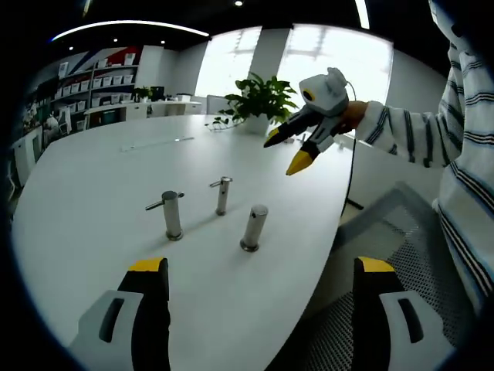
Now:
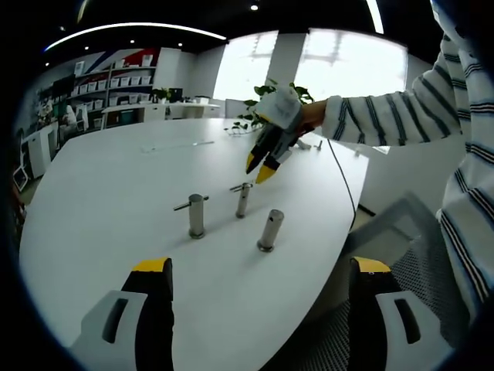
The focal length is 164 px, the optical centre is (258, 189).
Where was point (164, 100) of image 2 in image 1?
[146, 98]
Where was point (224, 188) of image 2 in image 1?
[204, 185]
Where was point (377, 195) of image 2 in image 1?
[361, 186]
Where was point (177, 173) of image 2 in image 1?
[156, 171]
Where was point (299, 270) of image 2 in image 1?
[288, 270]
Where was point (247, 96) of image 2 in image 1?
[228, 91]
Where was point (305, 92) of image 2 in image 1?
[287, 85]
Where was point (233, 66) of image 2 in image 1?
[215, 62]
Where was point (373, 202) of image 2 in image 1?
[358, 194]
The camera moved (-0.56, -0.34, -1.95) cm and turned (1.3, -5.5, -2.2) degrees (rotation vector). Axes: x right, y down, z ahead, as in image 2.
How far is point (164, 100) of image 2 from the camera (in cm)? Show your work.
Same point in image 1: (146, 98)
Lens distortion: too large to triangulate
Depth ≈ 250.7 cm
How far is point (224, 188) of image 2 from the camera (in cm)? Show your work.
Same point in image 1: (204, 185)
Lens distortion: small
With the camera's turn undone = (204, 185) rotated by (-1.3, 5.5, 2.2) degrees = (221, 187)
Parallax in x = 221 − 224 = -3 px, too small to triangulate
Depth ≈ 35.0 cm
